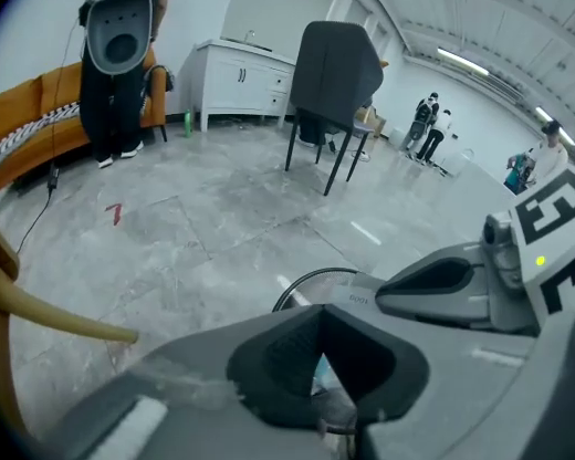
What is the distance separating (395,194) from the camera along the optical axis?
46.74 inches

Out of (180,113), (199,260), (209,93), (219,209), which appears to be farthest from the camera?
(180,113)

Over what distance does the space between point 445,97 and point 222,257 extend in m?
5.377

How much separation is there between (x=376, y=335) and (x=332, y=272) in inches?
7.71

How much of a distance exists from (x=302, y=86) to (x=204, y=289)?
90.3 cm

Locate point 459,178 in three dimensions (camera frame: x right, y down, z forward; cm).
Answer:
(138.1, -41.6, 88.5)

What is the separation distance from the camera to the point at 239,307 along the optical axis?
1.465 feet

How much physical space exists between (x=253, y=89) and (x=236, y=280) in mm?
1713

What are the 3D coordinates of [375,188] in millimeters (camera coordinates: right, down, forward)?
(682, -327, 1164)

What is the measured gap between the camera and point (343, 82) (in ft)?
1.632

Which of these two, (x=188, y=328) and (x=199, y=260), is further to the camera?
(x=199, y=260)

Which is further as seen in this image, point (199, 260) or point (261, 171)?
point (261, 171)

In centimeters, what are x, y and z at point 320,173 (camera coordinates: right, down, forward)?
(22.7, -41.1, 114.0)

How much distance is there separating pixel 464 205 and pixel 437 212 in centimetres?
26.3

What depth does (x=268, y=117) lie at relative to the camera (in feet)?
6.949

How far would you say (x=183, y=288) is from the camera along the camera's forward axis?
45.2 centimetres

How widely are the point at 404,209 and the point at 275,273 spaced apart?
41.33 inches

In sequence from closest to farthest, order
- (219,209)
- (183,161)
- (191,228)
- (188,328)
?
(188,328) < (191,228) < (219,209) < (183,161)

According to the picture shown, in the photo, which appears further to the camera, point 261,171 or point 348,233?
point 261,171

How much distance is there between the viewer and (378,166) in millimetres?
1630

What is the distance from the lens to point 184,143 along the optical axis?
1.107m

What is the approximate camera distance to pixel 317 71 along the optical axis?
0.532 m

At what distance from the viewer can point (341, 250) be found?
654mm
